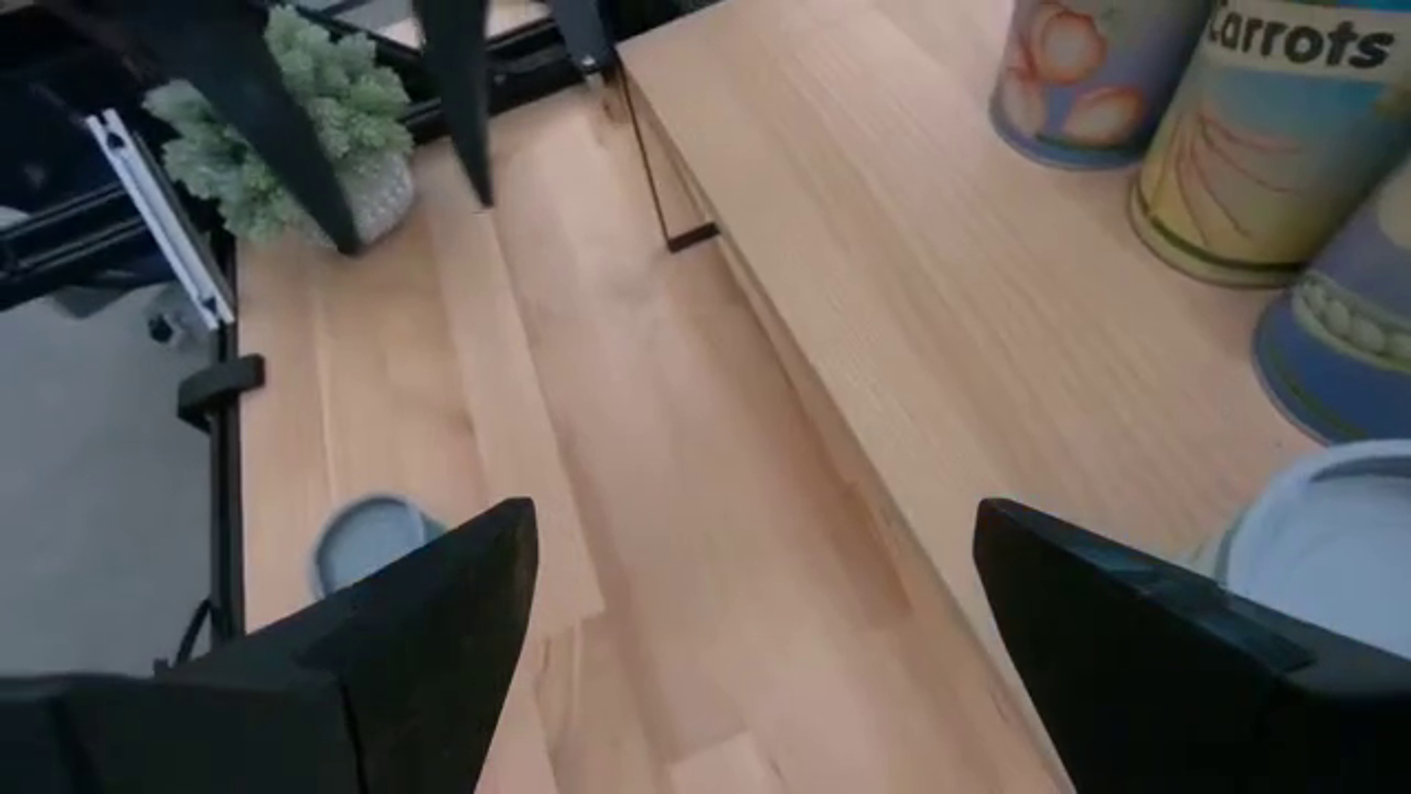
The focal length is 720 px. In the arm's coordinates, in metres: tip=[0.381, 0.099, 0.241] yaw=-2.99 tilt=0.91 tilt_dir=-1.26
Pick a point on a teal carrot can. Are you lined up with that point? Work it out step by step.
Teal carrot can: at (1286, 124)
Going straight down, the gripper lands at: (832, 724)
Gap right in the picture ≈ 0.136 m
Gap up in the picture ≈ 0.119 m
Picture right, in the arm's axes = (cos(yaw), sin(yaw)) = (cos(-2.99), sin(-2.99)) = (-0.989, -0.151)
Picture up, in the arm's axes = (-sin(yaw), cos(yaw)) = (0.151, -0.989)
Move = gap right · picture right + gap up · picture up = 0.136 · (-0.989, -0.151) + 0.119 · (0.151, -0.989) = (-0.117, -0.138) m
Target = tip + move = (0.381, 0.099) + (-0.117, -0.138) = (0.264, -0.039) m
Length of the move = √((-0.117)² + (-0.138)²) = 0.181 m
Lined up (within 0.02 m)? 0.181 ≥ 0.02, so no
